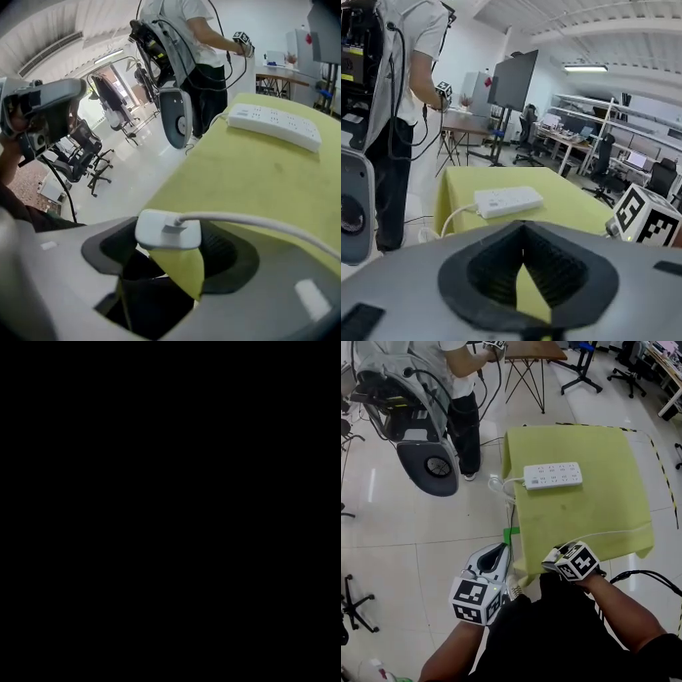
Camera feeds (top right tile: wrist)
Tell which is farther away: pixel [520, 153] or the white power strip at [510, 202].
pixel [520, 153]

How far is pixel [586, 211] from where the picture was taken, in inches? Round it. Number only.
22

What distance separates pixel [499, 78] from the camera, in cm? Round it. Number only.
201

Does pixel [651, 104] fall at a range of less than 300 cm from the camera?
no

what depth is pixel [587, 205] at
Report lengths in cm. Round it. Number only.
60

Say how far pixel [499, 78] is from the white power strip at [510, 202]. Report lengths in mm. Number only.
2193

